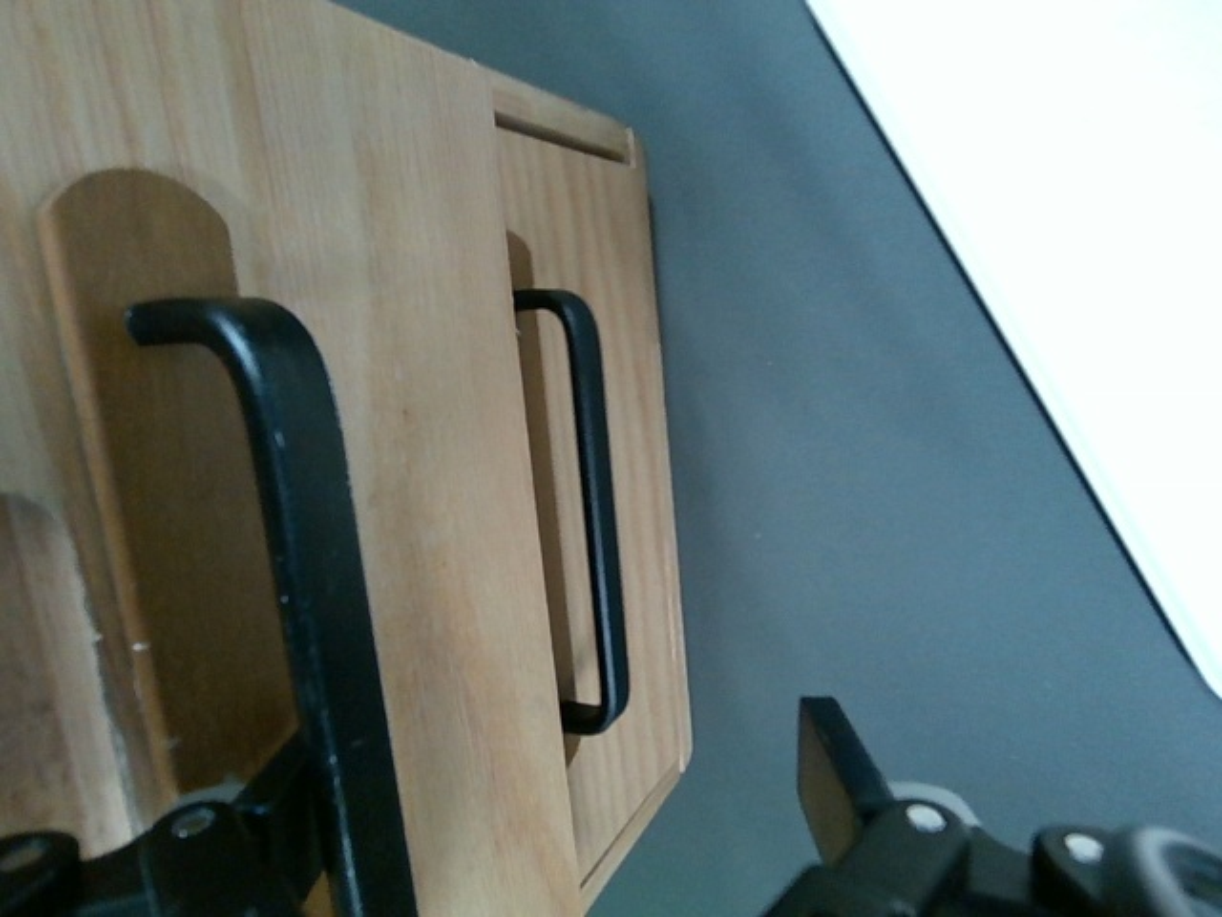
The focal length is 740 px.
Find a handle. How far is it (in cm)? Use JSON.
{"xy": [264, 348], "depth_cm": 10.8}
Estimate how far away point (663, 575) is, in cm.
39.1
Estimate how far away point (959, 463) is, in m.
0.328
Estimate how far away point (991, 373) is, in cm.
31.4
